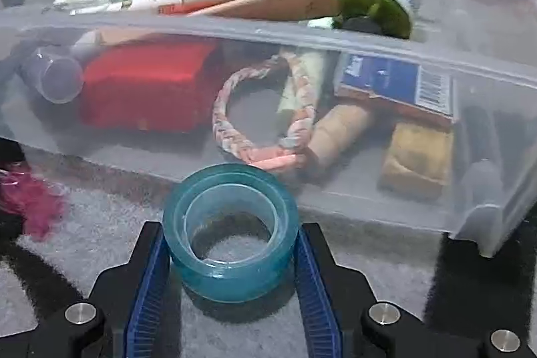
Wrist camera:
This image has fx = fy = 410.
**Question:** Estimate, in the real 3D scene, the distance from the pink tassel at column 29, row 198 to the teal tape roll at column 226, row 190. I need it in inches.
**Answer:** Approx. 3.6 in.

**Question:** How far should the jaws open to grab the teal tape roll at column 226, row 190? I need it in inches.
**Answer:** Approx. 1.5 in.

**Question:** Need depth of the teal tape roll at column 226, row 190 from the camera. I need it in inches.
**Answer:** Approx. 4.9 in.

